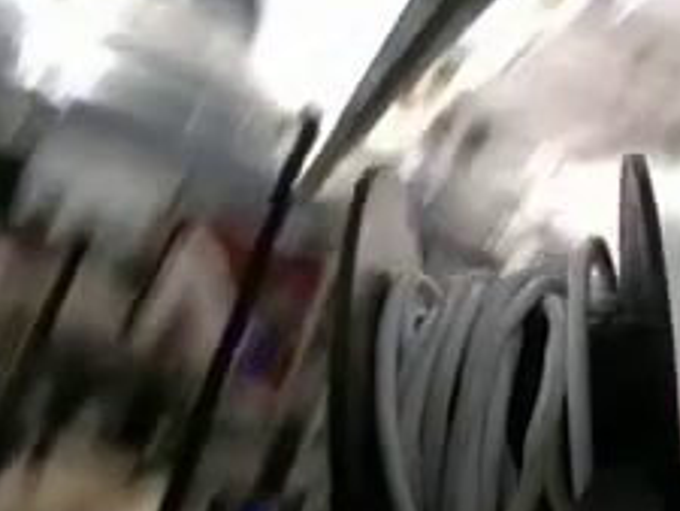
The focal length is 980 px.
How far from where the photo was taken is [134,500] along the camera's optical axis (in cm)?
264.5

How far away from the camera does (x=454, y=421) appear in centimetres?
11.0

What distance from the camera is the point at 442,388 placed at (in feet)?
0.36

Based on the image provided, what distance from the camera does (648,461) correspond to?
93mm

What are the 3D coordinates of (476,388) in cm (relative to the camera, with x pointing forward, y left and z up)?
(11.0, -1.5, -1.5)

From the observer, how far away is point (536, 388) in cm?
10.9

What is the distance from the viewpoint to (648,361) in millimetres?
99

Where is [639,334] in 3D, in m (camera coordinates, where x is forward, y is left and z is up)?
(0.101, -0.032, -0.008)

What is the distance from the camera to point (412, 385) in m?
0.11

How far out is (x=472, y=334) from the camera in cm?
11.2

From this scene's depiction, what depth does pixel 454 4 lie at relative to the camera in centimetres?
304.4
